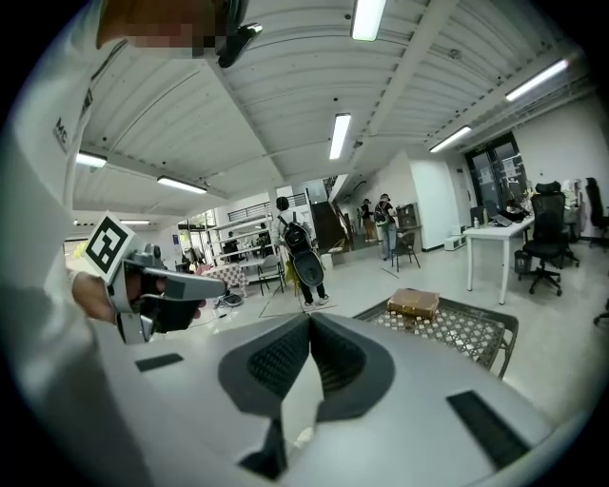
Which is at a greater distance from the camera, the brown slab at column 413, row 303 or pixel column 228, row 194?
Pixel column 228, row 194
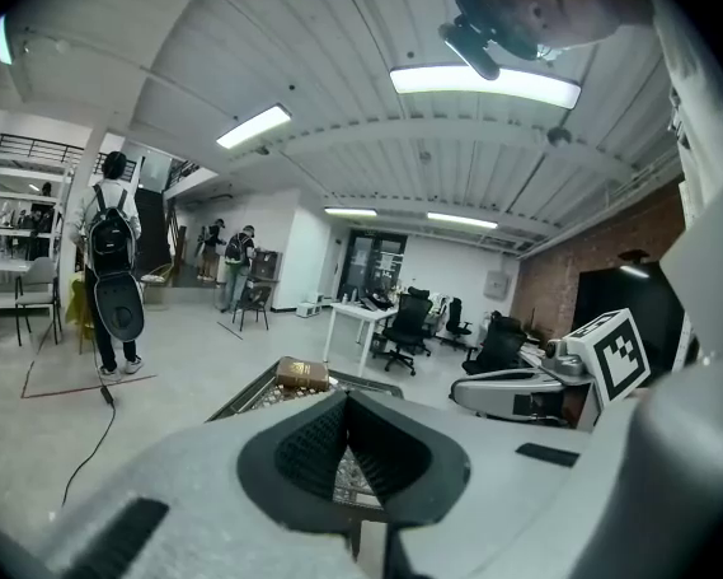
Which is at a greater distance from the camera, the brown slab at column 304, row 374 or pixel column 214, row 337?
Pixel column 214, row 337
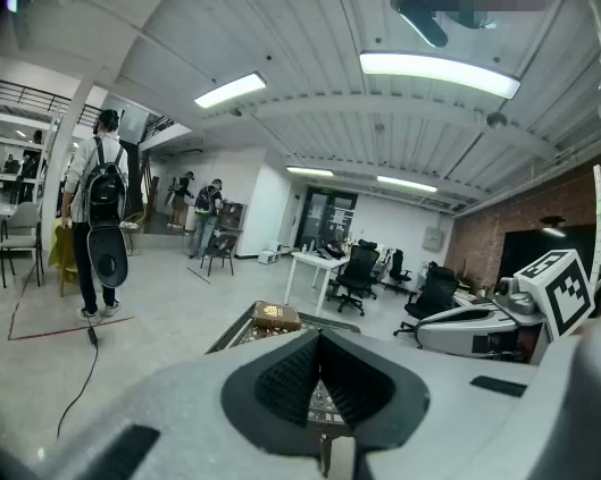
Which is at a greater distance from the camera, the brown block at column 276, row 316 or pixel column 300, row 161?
Pixel column 300, row 161
